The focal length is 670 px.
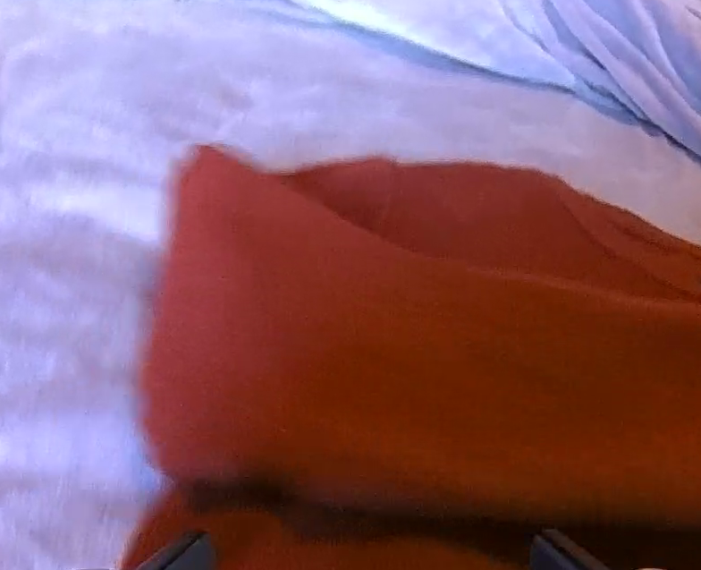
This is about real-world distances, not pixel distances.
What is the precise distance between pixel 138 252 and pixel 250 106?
17.2cm

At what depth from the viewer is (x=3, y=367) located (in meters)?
0.210

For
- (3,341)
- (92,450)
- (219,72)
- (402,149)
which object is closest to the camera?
(92,450)

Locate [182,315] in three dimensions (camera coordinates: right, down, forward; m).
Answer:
(-0.051, 0.008, 0.199)

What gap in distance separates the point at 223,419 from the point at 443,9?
48.6 cm

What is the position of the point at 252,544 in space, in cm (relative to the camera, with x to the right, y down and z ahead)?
(-2.5, 6.5, 15.9)

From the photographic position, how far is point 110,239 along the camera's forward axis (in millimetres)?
279

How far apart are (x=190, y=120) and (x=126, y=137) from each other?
4.3 centimetres

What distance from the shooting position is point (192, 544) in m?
0.119

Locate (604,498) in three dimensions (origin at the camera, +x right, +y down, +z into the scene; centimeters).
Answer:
(6.9, 5.6, 16.5)

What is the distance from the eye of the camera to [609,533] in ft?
0.556

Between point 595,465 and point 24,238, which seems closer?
point 595,465

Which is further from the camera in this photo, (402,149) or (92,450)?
(402,149)

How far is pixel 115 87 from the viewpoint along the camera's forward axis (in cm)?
40.0

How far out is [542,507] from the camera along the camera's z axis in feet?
0.538

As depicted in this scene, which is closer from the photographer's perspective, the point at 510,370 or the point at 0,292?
the point at 510,370

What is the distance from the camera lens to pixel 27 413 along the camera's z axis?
0.197 meters

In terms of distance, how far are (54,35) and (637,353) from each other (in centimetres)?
50.2

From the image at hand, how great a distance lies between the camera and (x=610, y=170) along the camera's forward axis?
0.450m

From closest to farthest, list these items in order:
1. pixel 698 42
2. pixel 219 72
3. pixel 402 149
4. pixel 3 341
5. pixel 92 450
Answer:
pixel 92 450
pixel 3 341
pixel 402 149
pixel 219 72
pixel 698 42

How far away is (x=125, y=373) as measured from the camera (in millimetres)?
220

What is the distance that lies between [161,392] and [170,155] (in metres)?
0.187

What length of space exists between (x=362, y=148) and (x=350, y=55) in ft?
0.585
